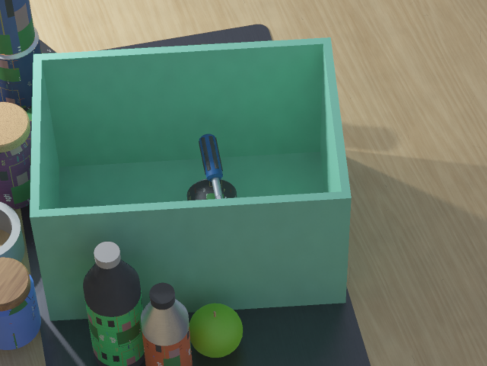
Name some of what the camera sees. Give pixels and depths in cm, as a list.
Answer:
- bottle [166, 329]: 198.0 cm

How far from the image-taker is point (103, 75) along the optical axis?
2158 mm

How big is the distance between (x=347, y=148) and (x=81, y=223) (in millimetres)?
479

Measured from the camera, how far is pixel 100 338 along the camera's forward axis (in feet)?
6.70

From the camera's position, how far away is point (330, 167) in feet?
7.01

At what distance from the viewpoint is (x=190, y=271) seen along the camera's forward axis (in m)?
2.08

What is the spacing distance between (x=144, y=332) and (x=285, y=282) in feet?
0.69

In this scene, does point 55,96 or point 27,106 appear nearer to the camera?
point 55,96

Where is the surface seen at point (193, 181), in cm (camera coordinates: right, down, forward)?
(-6.8, -0.2, 227.8)

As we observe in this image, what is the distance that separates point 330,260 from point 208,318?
0.17 m

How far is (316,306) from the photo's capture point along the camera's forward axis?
2153 mm

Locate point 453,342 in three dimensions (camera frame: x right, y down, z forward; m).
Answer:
(0.265, 0.202, 2.118)

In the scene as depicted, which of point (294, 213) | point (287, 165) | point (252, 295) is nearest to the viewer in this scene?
point (294, 213)

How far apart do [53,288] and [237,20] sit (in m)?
0.58

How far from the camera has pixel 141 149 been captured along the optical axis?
2280 mm

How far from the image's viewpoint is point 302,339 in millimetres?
2122

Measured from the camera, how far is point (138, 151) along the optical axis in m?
2.28

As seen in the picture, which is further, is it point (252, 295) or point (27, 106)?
point (27, 106)
